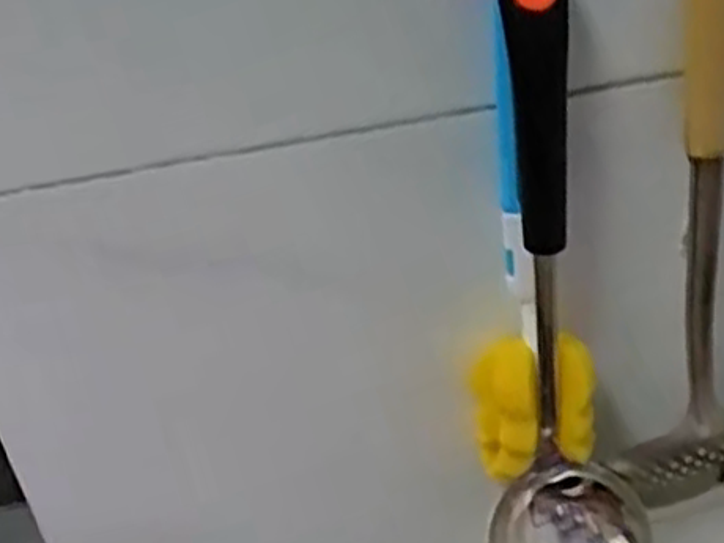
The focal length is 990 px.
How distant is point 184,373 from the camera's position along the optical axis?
1.598ft

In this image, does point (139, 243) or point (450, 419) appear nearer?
point (139, 243)

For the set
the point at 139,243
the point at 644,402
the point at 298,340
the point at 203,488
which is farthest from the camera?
the point at 644,402

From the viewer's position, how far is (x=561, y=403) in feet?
1.574

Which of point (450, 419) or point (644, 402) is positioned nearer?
point (450, 419)

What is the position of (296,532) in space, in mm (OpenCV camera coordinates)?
(-37, 147, 557)

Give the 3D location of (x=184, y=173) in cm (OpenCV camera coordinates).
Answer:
(-7.2, -4.0, 40.8)

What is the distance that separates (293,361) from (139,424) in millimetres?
86

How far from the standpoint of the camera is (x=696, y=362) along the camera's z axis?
49.0 centimetres

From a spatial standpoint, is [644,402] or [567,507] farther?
[644,402]

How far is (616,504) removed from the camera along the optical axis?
489 millimetres

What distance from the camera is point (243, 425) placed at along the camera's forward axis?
1.678ft

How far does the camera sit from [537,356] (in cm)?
47.6

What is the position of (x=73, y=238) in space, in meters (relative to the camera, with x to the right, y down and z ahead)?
(-0.121, -0.014, 0.423)

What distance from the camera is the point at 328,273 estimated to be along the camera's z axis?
1.507ft

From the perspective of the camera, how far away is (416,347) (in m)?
0.491

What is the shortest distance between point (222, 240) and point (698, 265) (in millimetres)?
222

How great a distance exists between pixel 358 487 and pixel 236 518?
0.224 feet

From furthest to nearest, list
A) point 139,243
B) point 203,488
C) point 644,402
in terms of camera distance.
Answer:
1. point 644,402
2. point 203,488
3. point 139,243

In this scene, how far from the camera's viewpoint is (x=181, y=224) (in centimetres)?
42.2

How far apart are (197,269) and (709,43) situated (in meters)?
0.242

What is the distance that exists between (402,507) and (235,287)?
18.5 centimetres

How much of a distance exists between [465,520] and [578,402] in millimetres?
135
